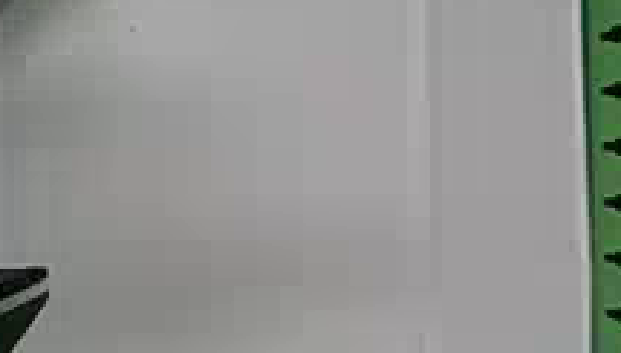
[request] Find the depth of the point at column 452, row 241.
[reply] Roughly 0.465 metres.
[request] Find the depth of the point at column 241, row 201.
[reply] Roughly 0.367 metres.
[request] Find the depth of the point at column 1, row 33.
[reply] Roughly 0.294 metres.
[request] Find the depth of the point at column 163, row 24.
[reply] Roughly 0.338 metres.
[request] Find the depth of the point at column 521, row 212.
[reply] Roughly 0.511 metres.
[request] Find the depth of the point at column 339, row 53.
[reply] Roughly 0.403 metres.
